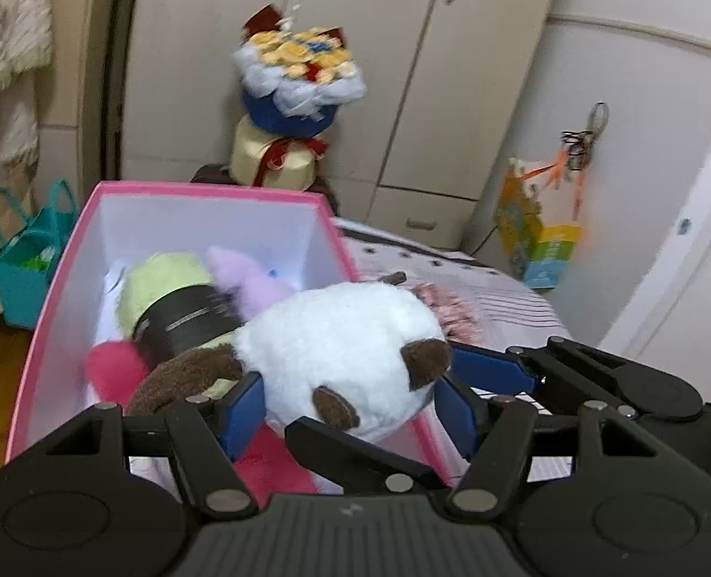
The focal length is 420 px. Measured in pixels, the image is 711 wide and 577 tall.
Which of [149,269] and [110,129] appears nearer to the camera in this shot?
[149,269]

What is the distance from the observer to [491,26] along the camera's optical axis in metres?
0.92

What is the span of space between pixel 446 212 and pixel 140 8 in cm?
103.5

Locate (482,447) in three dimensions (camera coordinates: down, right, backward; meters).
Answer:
(0.032, 0.026, -0.079)

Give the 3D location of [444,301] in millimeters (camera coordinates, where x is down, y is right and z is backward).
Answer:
(14, 92, -428)

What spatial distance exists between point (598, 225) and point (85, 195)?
4.501 ft

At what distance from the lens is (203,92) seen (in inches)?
34.73

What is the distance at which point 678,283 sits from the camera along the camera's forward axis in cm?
67.7

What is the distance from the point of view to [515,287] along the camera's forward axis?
23.83 inches

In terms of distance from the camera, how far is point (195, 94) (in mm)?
879

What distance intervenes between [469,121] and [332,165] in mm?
409

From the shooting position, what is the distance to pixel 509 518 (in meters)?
0.06

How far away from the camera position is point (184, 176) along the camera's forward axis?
1.00m

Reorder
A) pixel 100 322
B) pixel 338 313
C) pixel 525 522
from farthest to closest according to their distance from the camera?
1. pixel 100 322
2. pixel 338 313
3. pixel 525 522

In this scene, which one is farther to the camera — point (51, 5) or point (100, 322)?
point (51, 5)

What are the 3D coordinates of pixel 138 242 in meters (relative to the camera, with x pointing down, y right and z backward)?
(-0.041, -0.196, -0.346)

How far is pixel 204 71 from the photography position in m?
0.85

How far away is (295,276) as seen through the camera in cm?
41.9

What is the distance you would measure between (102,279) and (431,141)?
973 mm

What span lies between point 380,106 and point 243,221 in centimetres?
78.6

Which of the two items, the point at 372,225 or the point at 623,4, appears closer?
the point at 623,4

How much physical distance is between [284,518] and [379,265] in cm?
48.4

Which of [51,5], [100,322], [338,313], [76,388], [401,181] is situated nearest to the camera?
[338,313]
